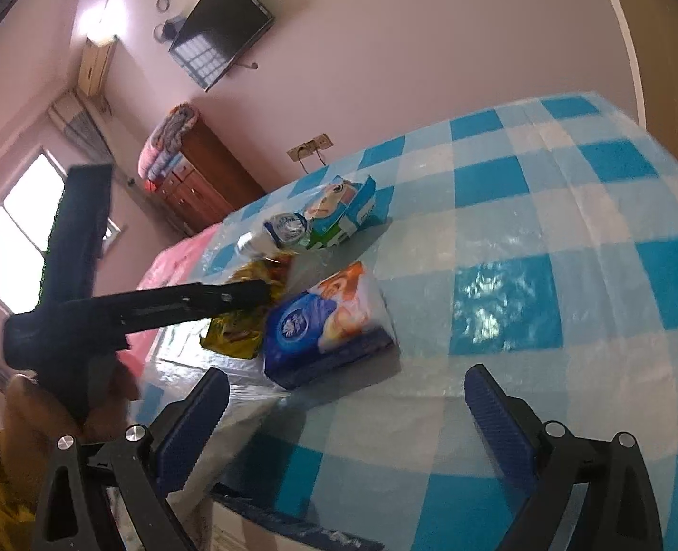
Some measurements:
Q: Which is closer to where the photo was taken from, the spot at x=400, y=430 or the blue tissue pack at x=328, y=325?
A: spot at x=400, y=430
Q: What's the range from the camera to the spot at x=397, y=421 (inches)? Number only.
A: 4.9
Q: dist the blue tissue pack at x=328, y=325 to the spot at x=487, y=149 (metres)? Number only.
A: 0.207
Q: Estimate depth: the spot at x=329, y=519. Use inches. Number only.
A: 4.2
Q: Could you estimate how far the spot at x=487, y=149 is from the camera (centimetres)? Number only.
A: 22.0
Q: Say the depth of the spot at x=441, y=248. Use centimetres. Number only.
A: 17.9
